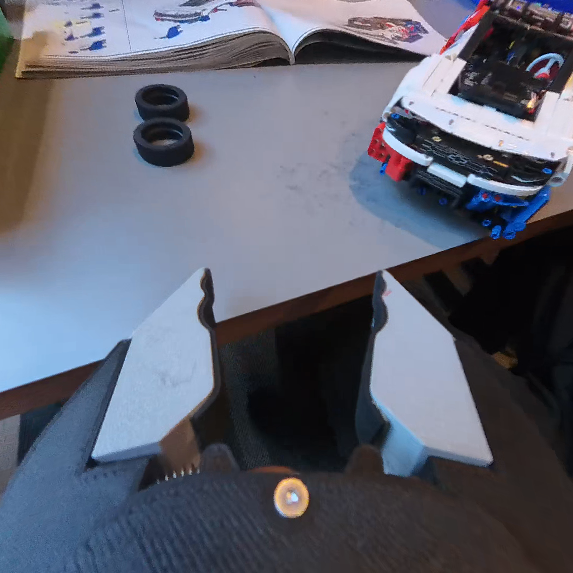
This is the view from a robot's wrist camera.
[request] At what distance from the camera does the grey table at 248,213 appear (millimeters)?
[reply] 211 millimeters
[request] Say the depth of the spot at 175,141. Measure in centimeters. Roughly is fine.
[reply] 23 centimeters
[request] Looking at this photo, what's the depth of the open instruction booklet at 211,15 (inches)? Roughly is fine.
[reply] 13 inches
